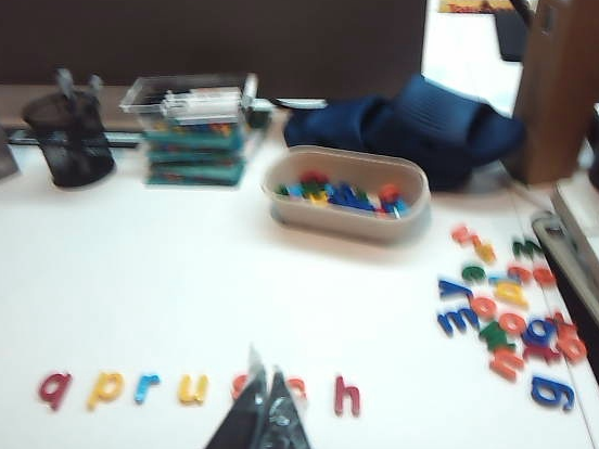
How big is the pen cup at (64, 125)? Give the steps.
Actual size ≈ 12.8 cm
Opposite edges: (56, 93), (80, 185)
Size in pixels = √((80 - 56)² + (185 - 93)²) = 95 px
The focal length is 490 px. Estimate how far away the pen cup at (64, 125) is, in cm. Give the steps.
Distance from the camera = focal length × actual size / size in pixels = 490 × 12.8 / 95 = 66.0 cm
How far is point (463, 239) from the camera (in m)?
0.55
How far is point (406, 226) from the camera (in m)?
0.53
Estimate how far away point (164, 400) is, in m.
0.41
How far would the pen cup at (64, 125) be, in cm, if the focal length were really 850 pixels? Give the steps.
Distance from the camera = focal length × actual size / size in pixels = 850 × 12.8 / 95 = 114.5 cm
